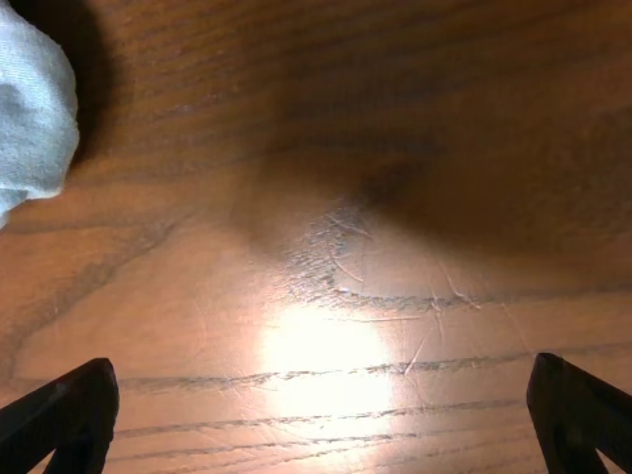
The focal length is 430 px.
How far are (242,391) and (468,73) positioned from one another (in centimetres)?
13.2

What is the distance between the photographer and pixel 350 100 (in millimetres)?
131

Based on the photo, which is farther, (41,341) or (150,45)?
(41,341)

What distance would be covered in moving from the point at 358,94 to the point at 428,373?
0.095m

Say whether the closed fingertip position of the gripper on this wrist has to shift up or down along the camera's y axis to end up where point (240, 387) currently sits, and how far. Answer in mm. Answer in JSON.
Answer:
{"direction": "down", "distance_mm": 21}

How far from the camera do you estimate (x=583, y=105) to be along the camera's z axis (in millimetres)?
122

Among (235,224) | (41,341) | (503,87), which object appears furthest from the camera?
(41,341)

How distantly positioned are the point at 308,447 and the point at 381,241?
8.3cm

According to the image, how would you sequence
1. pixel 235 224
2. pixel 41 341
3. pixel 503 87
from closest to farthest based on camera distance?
pixel 503 87 → pixel 235 224 → pixel 41 341

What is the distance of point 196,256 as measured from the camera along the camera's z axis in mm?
150

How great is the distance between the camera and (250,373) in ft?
0.512

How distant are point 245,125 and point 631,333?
0.139m

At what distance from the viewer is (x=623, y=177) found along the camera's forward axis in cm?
12.4

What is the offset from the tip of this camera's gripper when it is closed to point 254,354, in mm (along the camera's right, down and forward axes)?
(-23, 8, 59)

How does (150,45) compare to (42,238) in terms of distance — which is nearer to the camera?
(150,45)

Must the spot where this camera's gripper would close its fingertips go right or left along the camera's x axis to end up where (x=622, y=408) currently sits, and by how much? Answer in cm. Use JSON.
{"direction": "right", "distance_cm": 4.9}

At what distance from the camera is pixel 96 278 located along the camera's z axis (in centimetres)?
15.8

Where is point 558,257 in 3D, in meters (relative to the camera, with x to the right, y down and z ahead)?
(0.075, 0.006, 0.131)

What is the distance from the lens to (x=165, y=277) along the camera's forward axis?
153mm

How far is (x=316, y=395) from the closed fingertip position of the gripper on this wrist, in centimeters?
6.3

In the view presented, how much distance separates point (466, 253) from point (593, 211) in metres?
0.039

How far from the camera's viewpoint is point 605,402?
7.1 cm

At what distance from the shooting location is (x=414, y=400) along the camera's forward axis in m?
0.149

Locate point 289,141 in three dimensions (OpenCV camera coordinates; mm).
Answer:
(-9, -31, 137)

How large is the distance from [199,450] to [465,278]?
121 millimetres

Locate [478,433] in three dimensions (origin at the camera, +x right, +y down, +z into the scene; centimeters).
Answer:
(5.6, 6.8, 14.7)
